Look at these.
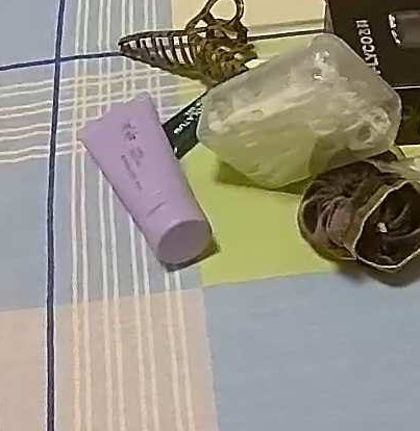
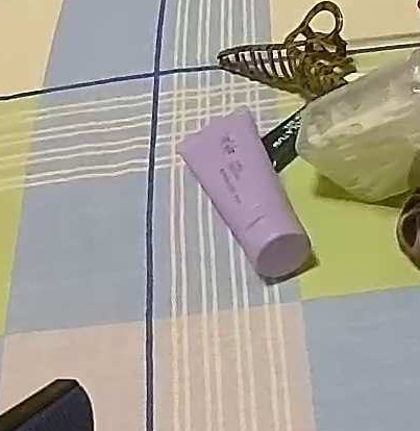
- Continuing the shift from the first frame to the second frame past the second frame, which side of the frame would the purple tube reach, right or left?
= right
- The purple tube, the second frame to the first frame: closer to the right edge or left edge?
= left edge
